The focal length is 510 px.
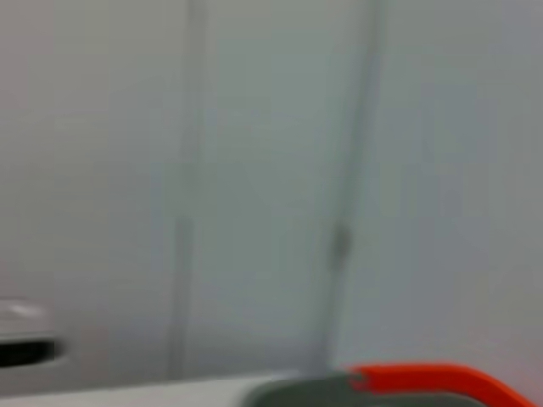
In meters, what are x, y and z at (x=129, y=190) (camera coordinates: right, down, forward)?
(-0.201, -0.022, 0.702)

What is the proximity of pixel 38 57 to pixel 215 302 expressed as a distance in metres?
0.413

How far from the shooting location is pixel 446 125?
57.9cm

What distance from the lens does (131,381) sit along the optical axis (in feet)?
2.582

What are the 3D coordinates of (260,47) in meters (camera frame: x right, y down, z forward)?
(-0.022, -0.213, 0.687)

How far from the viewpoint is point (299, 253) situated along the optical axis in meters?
0.800

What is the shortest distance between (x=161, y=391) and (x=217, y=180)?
29.0cm

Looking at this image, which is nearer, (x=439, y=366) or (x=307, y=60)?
(x=439, y=366)

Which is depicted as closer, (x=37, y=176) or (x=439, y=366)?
(x=439, y=366)

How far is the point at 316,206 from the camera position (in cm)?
78.2

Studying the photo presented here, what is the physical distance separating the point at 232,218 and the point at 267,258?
3.46 inches

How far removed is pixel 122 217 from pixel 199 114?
0.585 ft

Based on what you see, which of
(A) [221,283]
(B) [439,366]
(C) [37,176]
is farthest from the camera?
(A) [221,283]

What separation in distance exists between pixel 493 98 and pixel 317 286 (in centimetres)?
41.3

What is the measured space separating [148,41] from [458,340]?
0.505m

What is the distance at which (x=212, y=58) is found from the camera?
675 millimetres

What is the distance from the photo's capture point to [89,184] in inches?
26.99

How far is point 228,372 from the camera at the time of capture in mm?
824

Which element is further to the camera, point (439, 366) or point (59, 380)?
point (59, 380)

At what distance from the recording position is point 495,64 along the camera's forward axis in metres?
0.516

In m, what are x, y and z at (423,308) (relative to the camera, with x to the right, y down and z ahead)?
(0.170, 0.118, 0.597)

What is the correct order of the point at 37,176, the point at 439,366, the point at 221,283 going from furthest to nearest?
the point at 221,283, the point at 37,176, the point at 439,366

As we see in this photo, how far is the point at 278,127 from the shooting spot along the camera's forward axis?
729 millimetres
